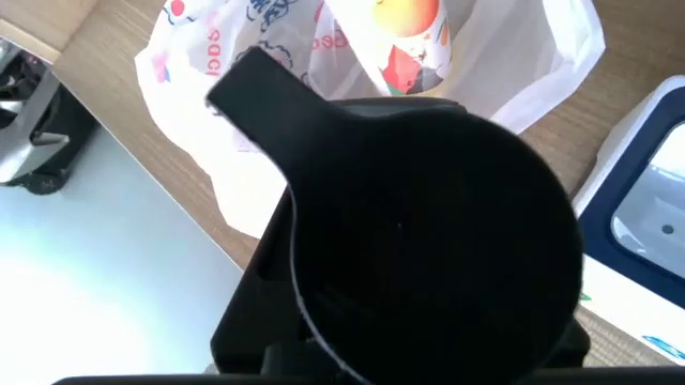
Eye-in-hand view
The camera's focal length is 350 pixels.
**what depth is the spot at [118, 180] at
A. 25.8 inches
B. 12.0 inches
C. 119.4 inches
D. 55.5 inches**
D

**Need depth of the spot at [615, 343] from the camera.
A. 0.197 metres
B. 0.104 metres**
A

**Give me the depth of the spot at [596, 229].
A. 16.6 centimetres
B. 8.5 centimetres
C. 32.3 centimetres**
A

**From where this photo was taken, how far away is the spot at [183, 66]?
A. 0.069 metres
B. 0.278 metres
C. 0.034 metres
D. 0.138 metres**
B

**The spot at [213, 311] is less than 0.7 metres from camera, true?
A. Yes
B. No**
B

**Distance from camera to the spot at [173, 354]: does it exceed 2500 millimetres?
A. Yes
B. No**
B

